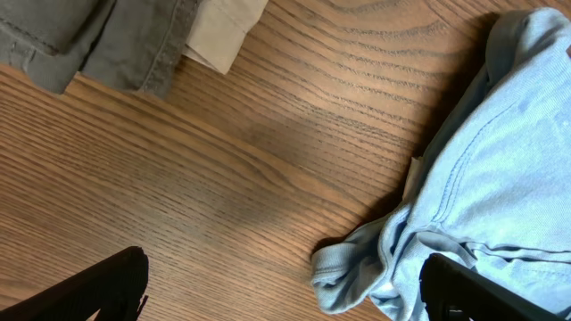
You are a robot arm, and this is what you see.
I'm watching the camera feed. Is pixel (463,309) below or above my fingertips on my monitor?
Below.

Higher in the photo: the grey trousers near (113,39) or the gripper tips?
The grey trousers near (113,39).

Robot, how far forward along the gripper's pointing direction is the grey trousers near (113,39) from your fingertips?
61 mm.

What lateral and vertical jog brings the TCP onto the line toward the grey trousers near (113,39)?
Left: 73 mm / up: 65 mm.

